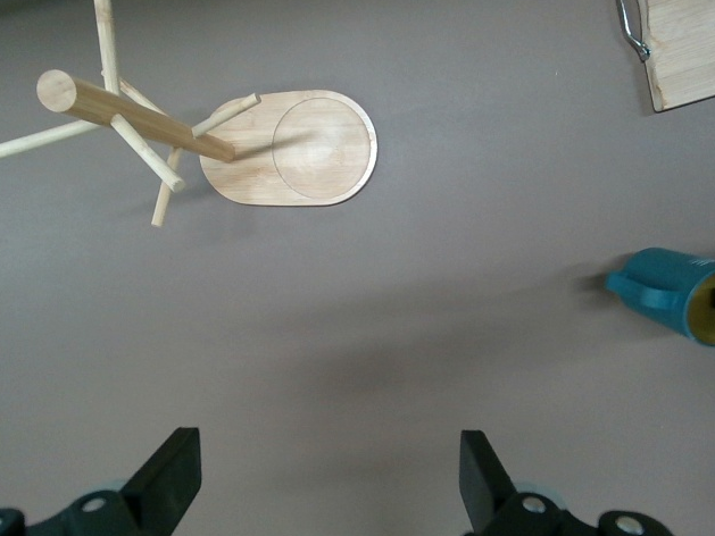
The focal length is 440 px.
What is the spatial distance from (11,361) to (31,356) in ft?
0.10

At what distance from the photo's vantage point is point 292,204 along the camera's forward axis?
0.54 metres

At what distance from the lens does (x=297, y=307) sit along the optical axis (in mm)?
563

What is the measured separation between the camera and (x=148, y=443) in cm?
60.2

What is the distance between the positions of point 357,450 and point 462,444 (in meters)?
0.48

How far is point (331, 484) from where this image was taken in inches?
23.34

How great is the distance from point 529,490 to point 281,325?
392 mm

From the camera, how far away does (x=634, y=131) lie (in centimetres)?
51.1

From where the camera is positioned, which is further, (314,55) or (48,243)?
(48,243)

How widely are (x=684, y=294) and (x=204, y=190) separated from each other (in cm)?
53.6

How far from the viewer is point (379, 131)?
1.734 ft

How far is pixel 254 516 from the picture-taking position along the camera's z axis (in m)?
0.61

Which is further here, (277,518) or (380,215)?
(277,518)

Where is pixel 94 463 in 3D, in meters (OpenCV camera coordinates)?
(-0.368, 0.275, 0.611)

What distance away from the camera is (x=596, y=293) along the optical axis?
1.765 feet

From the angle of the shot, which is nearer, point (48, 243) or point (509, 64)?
point (509, 64)

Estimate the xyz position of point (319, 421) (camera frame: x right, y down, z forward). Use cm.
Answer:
(-5.0, 20.4, 58.2)

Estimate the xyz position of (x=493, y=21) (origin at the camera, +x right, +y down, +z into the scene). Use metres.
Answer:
(0.157, -0.284, 0.504)

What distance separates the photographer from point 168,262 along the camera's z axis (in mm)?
566

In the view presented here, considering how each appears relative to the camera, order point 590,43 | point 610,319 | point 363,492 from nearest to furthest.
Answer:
point 590,43
point 610,319
point 363,492

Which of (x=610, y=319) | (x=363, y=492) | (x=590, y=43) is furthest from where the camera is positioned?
(x=363, y=492)

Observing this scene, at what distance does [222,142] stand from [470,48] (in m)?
0.30

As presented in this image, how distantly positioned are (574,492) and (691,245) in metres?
0.35
